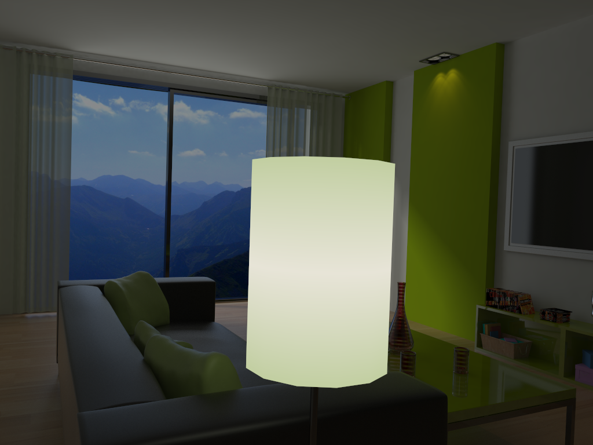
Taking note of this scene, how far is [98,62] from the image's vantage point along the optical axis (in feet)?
17.2

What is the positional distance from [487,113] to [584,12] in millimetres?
1054

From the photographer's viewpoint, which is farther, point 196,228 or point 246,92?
point 196,228

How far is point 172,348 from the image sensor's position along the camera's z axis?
1682 mm

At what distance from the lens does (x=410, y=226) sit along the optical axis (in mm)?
5450

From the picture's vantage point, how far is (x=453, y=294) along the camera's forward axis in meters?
4.85

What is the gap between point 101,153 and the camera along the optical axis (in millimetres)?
11196

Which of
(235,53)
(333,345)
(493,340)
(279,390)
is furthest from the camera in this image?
(235,53)

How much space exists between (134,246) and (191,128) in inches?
118

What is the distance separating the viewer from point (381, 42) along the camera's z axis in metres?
4.55

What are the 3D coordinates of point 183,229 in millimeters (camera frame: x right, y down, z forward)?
(-2637, 169, 11962)

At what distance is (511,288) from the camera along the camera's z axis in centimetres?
438

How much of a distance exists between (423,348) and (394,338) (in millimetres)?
266

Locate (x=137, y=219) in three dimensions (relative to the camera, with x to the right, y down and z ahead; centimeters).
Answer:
(-359, -6, 1160)

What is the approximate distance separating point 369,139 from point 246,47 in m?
2.02

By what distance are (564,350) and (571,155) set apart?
1440 mm

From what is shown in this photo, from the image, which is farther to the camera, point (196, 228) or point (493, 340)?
point (196, 228)

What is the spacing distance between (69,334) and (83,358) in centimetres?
38

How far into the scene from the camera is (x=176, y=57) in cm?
521

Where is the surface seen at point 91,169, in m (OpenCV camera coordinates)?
(-4.44, -1.15, 11.11)

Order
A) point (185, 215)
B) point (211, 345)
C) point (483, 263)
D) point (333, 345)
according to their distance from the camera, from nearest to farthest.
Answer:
point (333, 345)
point (211, 345)
point (483, 263)
point (185, 215)

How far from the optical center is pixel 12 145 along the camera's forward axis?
4.92 meters
